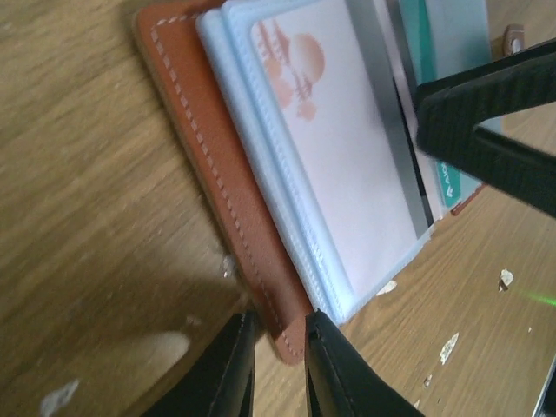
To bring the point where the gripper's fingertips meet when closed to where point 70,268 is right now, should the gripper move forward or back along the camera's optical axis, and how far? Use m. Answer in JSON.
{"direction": "back", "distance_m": 0.023}

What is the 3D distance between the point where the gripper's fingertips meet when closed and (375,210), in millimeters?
48

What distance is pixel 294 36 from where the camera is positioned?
0.088 m

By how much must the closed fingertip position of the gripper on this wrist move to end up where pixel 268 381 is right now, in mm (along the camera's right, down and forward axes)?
(-3, 18, 9)

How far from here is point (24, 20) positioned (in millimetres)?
65

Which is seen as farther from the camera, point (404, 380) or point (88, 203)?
point (404, 380)

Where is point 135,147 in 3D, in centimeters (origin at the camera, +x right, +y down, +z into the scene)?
(-3.2, -1.5, 7.8)

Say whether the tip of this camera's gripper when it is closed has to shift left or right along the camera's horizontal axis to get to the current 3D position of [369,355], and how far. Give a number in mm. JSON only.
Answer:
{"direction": "right", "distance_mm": 35}

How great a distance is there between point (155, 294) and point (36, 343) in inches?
0.99

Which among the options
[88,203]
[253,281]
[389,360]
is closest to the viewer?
[88,203]

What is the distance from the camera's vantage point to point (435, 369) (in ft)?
0.529

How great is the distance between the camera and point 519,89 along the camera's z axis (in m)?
0.080

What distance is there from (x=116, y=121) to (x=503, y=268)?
0.215m

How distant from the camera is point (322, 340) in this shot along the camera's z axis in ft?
0.245

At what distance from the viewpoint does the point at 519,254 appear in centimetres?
21.1

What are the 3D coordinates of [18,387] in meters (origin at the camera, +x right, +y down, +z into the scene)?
(-0.052, 0.035, 0.068)

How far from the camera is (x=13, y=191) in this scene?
0.216 feet

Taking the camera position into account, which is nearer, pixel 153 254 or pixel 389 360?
pixel 153 254

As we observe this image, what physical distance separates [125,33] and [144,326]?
0.222ft

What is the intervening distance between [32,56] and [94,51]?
1.1 cm

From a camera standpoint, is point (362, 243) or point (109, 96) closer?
point (109, 96)

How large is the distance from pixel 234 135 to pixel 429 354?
0.138 m

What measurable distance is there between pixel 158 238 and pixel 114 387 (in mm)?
36

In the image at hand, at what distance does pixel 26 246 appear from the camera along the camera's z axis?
0.068 metres

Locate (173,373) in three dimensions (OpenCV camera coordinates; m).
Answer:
(-0.027, 0.042, 0.087)

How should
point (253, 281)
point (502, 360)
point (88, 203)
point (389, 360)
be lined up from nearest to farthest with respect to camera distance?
point (88, 203) < point (253, 281) < point (389, 360) < point (502, 360)

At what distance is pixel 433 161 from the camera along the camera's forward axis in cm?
12.8
